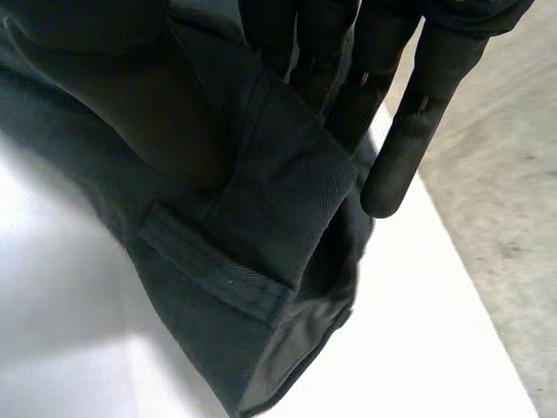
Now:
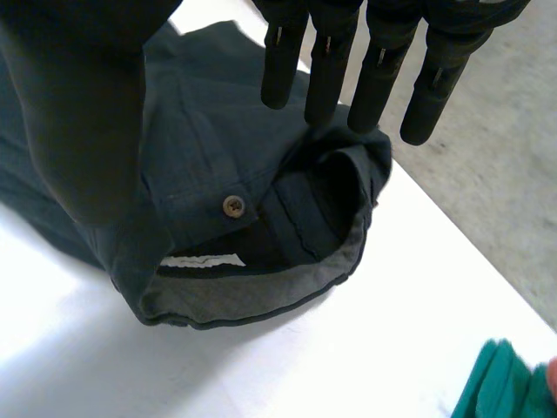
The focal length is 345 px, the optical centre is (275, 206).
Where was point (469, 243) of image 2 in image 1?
[512, 373]
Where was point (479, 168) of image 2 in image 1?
[554, 292]
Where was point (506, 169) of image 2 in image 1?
out of view
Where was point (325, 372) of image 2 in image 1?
out of view
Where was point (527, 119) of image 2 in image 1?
out of view
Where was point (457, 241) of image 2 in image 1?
[500, 367]
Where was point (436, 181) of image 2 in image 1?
[494, 286]
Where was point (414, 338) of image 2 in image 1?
out of view
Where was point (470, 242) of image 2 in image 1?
[514, 372]
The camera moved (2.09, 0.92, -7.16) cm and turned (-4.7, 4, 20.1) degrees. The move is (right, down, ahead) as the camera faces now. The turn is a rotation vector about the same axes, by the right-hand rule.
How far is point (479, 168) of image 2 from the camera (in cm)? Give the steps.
In image 1: (554, 292)
Lens distortion: small
Corrected for the turn = (554, 292) rotated by (4.7, -4, -20.1) degrees = (522, 169)
Shift in x = 522 - 479 = 43 px
Pixels from centre = 522 - 275 = 247 px
Depth = (focal length · move right - pixels from centre · move ahead) / shift = (345 · 2.09 - 247 · (-7.16)) / 43 = (721.05 - (-1768.52)) / 43 = 2489.57 / 43 = 57.9 cm
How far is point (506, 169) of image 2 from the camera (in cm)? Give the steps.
In image 1: out of view, so can't triangulate
Depth by eye ≈ 55.0 cm
